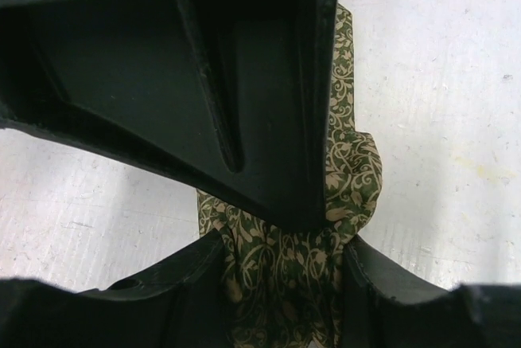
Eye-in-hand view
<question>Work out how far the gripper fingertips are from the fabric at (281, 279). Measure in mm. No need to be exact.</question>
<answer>38mm.</answer>
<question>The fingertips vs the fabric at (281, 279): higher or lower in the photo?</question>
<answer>Higher.</answer>
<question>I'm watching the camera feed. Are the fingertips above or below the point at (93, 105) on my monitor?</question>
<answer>Below.</answer>
